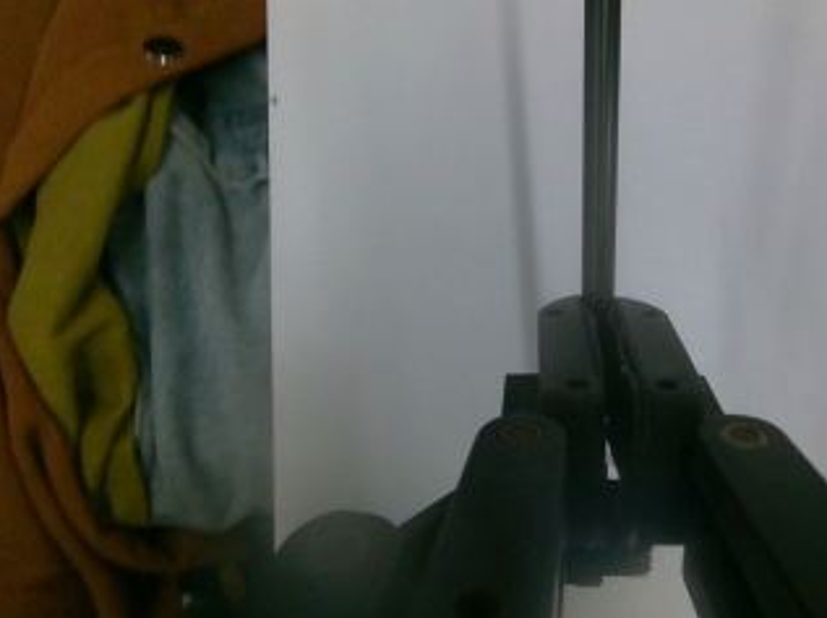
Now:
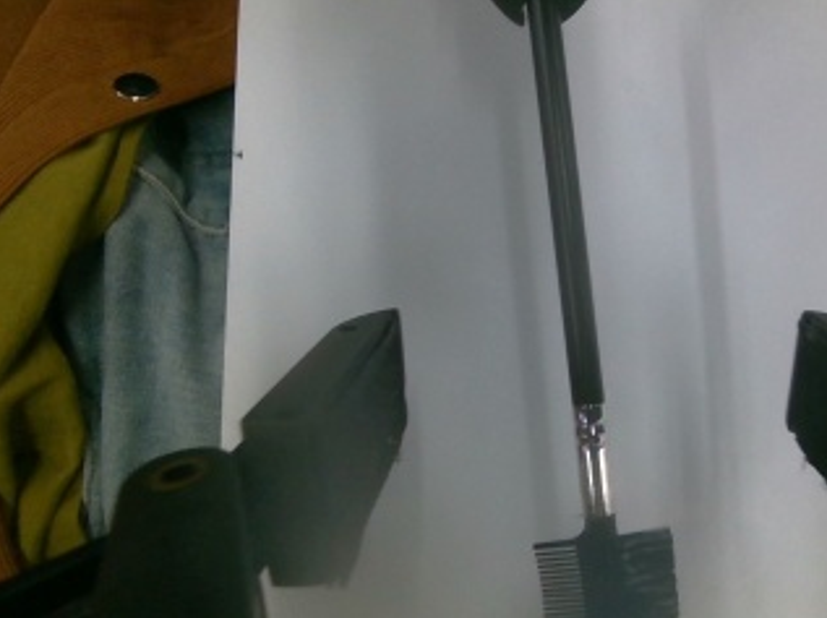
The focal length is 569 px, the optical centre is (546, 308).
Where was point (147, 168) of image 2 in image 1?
[178, 127]
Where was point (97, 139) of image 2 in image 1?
[133, 99]
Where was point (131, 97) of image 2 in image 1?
[159, 60]
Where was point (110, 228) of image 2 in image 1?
[149, 183]
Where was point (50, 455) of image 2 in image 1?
[105, 391]
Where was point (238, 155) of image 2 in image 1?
[273, 101]
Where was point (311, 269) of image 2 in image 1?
[345, 206]
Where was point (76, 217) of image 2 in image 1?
[120, 172]
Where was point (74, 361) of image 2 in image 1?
[125, 306]
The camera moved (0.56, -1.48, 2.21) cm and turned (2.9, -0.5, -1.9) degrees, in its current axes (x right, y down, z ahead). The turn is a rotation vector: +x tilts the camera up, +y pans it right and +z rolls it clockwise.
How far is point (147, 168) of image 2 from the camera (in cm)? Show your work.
Same point in image 1: (178, 127)
Lens distortion: small
Corrected for the turn = (178, 127) rotated by (-2.9, 0.5, 1.9) degrees = (196, 147)
Shift in x = 196 - 147 = 49 px
Pixels from centre = 196 - 546 = -350 px
Depth = (focal length * move right - pixels from centre * move ahead) / shift = (569 * 0.56 - (-350) * 2.21) / 49 = (318.64 - (-773.5)) / 49 = 1092.14 / 49 = 22.3 cm
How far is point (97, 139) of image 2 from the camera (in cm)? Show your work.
Same point in image 1: (133, 99)
Lens distortion: small
Corrected for the turn = (133, 99) rotated by (-2.9, 0.5, 1.9) degrees = (154, 119)
Shift in x = 154 - 97 = 57 px
Pixels from centre = 154 - 546 = -392 px
Depth = (focal length * move right - pixels from centre * move ahead) / shift = (569 * 0.56 - (-392) * 2.21) / 57 = (318.64 - (-866.32)) / 57 = 1184.96 / 57 = 20.8 cm
